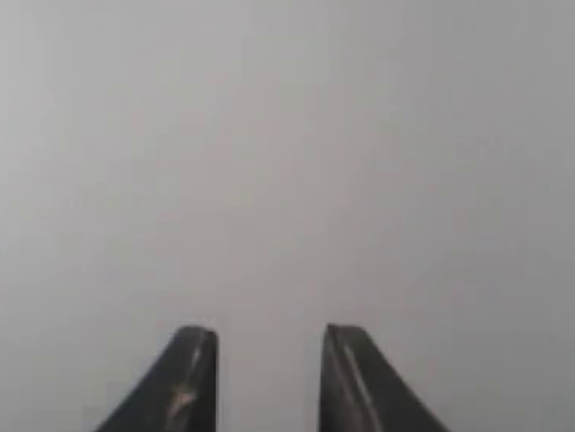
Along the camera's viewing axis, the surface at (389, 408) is 3.6in out.
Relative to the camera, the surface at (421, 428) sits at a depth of 3.4in.
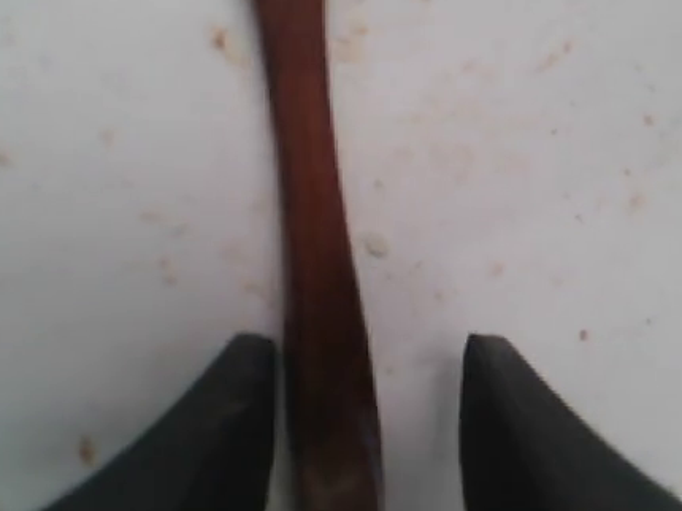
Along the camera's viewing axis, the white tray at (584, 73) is 5.0in out.
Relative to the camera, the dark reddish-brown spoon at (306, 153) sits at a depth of 4.3in.
